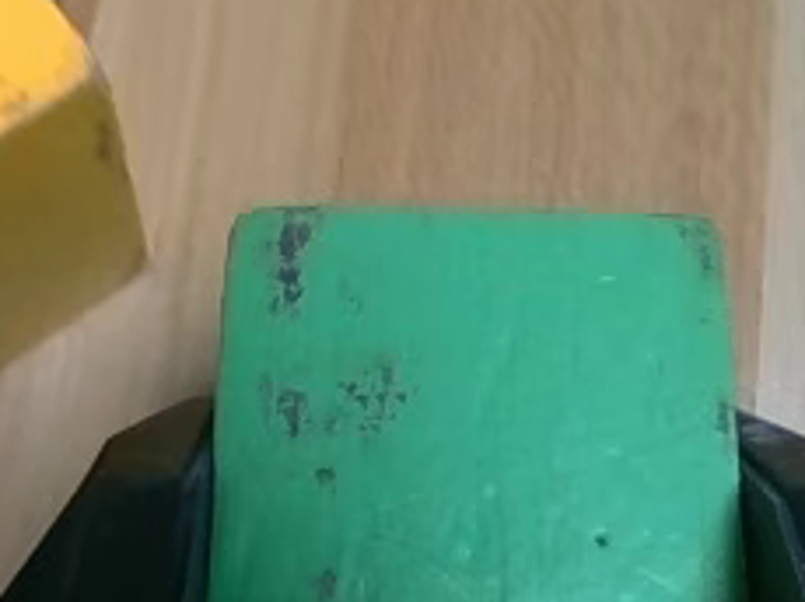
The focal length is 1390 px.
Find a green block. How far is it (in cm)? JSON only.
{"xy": [477, 558], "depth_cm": 9.8}
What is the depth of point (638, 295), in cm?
10.5
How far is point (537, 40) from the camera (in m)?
0.16
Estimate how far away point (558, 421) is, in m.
0.10
